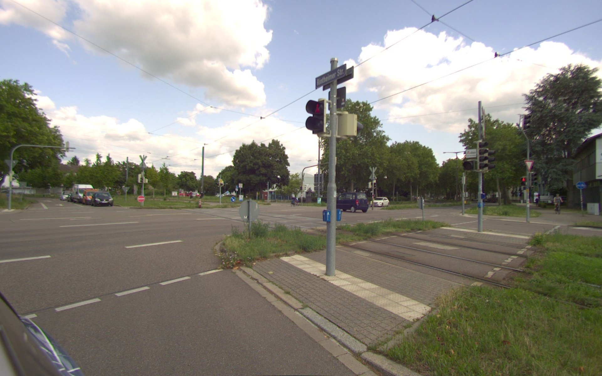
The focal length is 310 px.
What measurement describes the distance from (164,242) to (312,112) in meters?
6.07

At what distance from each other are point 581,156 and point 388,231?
52511 mm

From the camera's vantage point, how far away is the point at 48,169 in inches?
2453

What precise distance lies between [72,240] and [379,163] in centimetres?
4756

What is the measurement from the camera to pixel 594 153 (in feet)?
129

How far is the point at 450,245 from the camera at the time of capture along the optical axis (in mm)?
9110

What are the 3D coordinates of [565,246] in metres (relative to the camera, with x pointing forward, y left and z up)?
(8.55, -7.35, -1.59)

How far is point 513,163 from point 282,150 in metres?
41.5

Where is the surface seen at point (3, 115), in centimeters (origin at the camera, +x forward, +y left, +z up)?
(3374, 3153, 750)

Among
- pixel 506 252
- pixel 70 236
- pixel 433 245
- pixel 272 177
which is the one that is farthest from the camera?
pixel 272 177

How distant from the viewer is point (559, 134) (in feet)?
133

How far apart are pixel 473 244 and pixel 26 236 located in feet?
45.7

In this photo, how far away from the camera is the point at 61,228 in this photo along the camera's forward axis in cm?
1198

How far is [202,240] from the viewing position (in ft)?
30.3

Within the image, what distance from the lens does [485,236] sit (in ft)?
37.0

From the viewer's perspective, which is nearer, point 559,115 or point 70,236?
point 70,236

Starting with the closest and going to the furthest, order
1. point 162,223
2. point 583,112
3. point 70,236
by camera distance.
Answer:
point 70,236 < point 162,223 < point 583,112

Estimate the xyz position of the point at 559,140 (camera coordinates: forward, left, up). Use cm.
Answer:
(3800, -3193, 547)

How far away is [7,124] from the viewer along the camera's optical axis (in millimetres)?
31226

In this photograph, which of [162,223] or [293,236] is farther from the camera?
[162,223]

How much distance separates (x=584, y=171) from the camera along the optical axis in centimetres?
4561

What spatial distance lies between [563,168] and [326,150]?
32911 mm

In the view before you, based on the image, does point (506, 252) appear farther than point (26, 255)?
Yes
